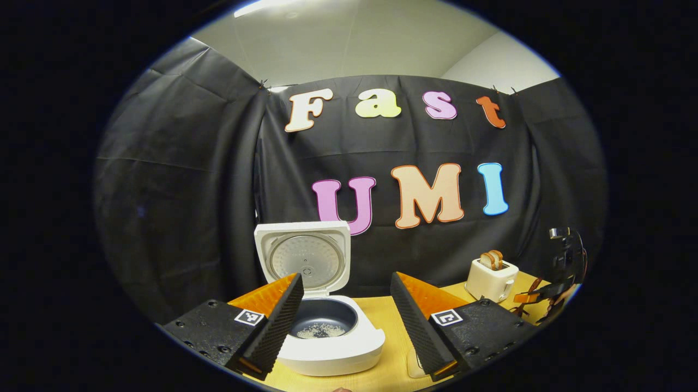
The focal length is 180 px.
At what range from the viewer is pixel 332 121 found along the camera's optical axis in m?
0.80

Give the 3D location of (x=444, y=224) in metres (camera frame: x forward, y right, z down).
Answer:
(0.684, 0.427, 0.130)

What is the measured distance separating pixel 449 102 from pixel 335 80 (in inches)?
26.32

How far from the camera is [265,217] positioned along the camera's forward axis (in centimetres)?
78.6

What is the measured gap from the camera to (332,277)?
43.3 centimetres

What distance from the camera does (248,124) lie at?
29.23 inches

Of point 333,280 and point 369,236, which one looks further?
point 369,236

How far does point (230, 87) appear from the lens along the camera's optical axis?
1.685 feet

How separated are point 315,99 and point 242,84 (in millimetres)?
444

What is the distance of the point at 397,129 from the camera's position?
0.72 meters

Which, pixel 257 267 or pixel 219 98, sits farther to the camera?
pixel 257 267

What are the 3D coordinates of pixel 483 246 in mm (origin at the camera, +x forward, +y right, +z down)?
(637, 667, 272)

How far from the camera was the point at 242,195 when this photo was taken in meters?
0.69

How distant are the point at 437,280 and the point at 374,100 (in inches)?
41.82

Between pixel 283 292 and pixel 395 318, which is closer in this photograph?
pixel 283 292

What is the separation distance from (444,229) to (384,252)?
0.982ft

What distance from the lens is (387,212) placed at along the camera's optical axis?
732 millimetres
